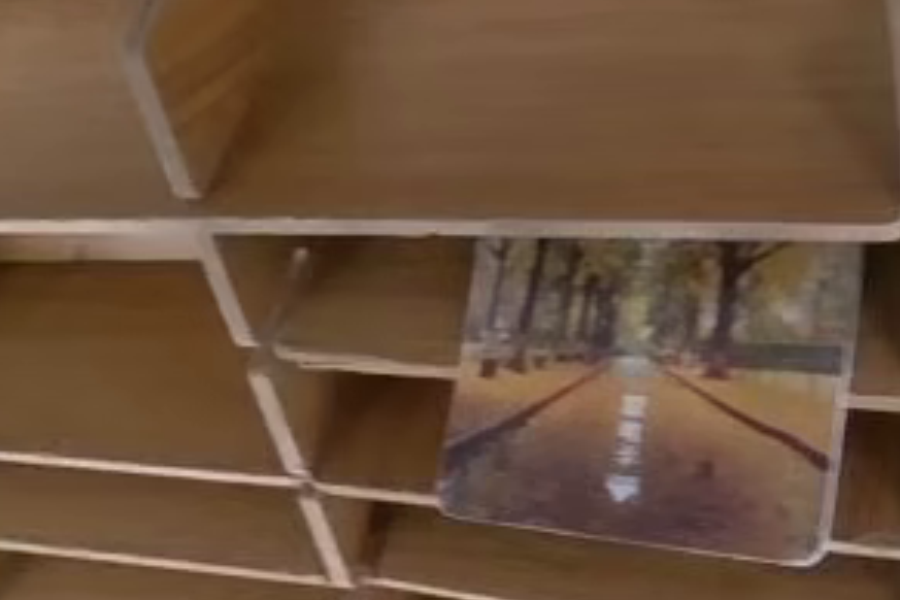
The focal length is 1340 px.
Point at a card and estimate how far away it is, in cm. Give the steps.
Position in the image: (651, 378)
Endpoints: (462, 358), (842, 407)
Size in pixels = sqrt((842 - 462)**2 + (407 - 358)**2) = 383 px
Physical size ~ 5.9 cm
Depth = focal length * physical size / size in pixels = 1340 * 5.9 / 383 = 20.6 cm
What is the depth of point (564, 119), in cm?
19.3
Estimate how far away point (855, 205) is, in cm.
16.9
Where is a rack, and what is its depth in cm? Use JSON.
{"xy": [205, 51], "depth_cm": 20.4}
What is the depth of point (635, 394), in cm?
19.8
